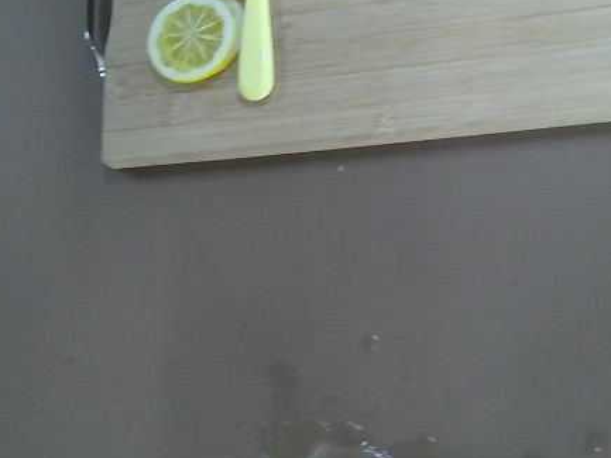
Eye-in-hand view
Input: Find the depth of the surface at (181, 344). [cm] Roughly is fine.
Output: ~41 cm
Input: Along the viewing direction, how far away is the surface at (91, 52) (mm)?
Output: ~464 mm
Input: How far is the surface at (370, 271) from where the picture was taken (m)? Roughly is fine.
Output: ~0.39 m
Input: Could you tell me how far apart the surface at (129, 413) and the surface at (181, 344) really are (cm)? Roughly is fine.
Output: ~5 cm
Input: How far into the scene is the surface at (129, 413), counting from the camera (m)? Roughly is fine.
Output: ~0.41 m
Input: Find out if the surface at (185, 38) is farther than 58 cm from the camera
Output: No
